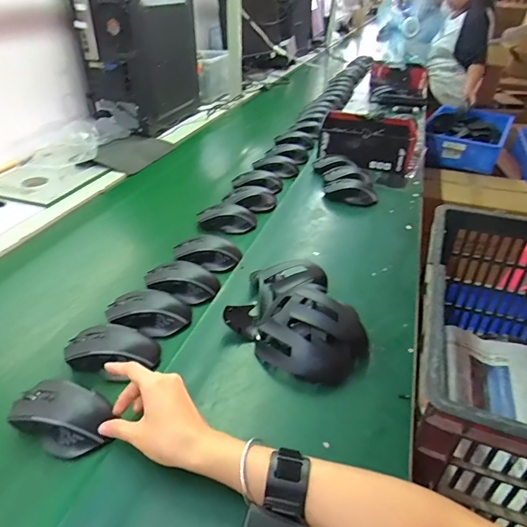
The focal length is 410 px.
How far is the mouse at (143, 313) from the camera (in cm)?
59.3
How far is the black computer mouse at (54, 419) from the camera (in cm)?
44.9
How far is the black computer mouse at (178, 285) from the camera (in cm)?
64.8
